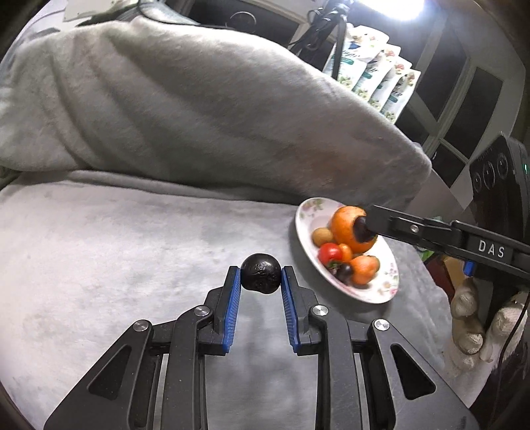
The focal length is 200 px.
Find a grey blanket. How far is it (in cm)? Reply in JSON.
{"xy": [94, 257], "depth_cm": 13.6}
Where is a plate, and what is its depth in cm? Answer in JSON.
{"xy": [315, 212], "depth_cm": 28.8}
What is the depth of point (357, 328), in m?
0.07
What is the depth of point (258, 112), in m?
0.19
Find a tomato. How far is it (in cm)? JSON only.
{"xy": [330, 251], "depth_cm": 22.6}
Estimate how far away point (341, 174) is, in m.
0.30
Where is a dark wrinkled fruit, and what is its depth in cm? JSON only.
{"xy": [260, 269], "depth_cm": 11.9}
